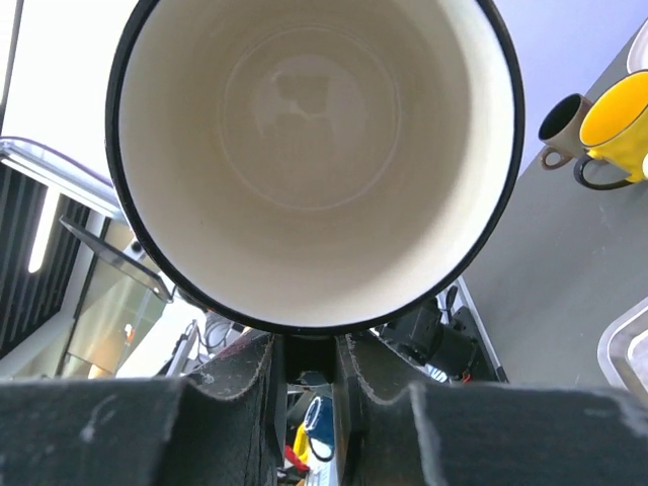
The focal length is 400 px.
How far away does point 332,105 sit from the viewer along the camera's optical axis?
4.95 inches

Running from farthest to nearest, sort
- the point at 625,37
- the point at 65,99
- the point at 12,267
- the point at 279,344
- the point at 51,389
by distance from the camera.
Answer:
the point at 12,267, the point at 65,99, the point at 625,37, the point at 279,344, the point at 51,389

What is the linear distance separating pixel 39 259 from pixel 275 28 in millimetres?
4120

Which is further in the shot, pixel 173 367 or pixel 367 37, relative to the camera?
pixel 173 367

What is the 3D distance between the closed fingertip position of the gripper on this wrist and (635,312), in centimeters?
37.8

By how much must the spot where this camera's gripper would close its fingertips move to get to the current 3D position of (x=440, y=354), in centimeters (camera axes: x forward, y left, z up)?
(39.4, -16.4, -12.9)

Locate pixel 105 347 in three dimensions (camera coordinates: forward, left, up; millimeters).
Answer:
(3931, 2180, -1013)

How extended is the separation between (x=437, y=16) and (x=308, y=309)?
0.261 ft

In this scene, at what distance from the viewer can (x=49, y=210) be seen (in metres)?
3.219

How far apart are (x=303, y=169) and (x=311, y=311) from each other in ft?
0.161

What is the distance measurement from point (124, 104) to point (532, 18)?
74.7 cm

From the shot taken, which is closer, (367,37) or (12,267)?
(367,37)

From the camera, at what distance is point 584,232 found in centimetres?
48.9

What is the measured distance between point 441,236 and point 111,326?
445.7 cm

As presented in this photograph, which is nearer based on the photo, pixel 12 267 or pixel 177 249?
pixel 177 249

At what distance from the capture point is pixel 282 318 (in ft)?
0.341

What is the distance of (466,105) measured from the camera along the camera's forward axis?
105 millimetres

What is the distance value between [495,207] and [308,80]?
0.068 m

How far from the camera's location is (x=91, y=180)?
83.9 cm

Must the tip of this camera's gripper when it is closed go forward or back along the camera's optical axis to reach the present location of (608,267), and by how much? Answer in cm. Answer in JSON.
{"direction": "forward", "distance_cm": 28.2}

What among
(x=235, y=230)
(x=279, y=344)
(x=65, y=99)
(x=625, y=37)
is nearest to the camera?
(x=279, y=344)

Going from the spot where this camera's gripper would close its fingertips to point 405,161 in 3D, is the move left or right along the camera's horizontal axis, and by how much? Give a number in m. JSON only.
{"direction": "right", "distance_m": 0.029}

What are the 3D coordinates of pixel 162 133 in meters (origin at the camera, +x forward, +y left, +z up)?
(0.104, 0.042, 0.030)

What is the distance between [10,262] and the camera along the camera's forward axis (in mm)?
3142

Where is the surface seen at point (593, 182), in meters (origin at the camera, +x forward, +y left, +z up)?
(0.518, -0.356, 0.084)

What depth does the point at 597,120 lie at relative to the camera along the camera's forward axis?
441 millimetres

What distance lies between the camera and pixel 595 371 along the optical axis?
385mm
